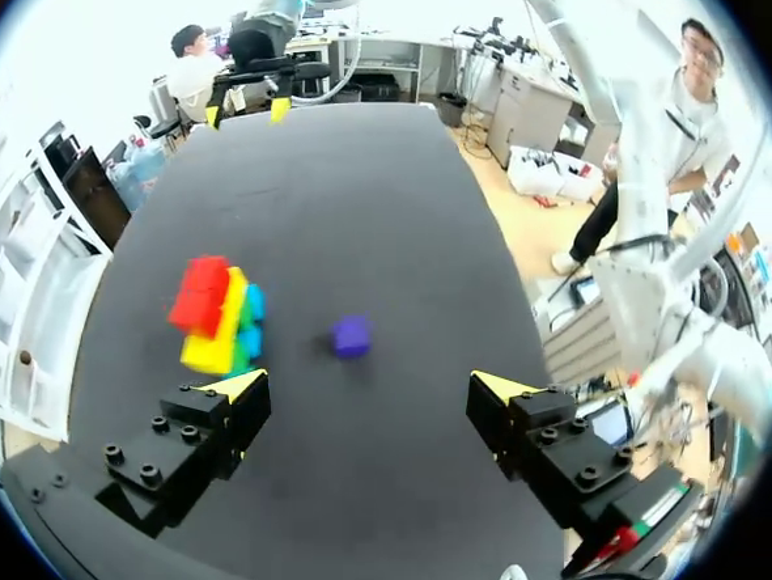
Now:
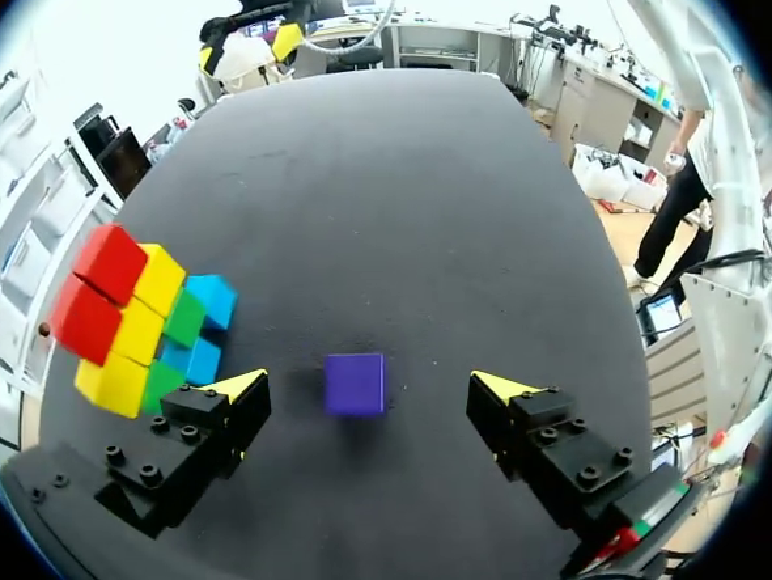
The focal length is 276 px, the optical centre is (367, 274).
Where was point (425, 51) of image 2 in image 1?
[369, 63]
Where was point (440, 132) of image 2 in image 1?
[383, 172]
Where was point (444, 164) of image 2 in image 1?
[387, 199]
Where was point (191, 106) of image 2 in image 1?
[147, 123]
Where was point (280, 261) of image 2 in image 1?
[287, 273]
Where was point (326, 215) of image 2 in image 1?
[312, 241]
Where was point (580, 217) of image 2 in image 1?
[483, 229]
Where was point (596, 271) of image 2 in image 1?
[491, 264]
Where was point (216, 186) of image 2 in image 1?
[219, 219]
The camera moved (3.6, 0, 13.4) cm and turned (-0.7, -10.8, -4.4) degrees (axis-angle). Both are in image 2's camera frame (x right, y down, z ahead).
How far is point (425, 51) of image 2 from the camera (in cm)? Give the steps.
Same point in image 1: (369, 63)
Lens distortion: too large to triangulate
Depth by eye ≈ 182.7 cm
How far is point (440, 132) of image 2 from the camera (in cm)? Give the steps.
Same point in image 1: (383, 172)
Lens distortion: too large to triangulate
Depth by eye ≈ 30.6 cm
